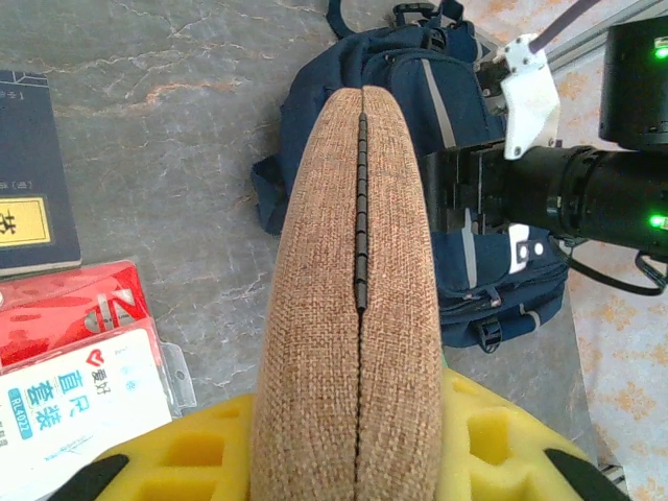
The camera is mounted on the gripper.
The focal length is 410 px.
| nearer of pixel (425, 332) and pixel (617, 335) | pixel (425, 332) |
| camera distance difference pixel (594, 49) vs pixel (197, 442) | 25.9 inches |
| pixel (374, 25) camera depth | 20.0 inches |
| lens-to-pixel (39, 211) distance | 9.9 inches |
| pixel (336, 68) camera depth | 13.8 inches |
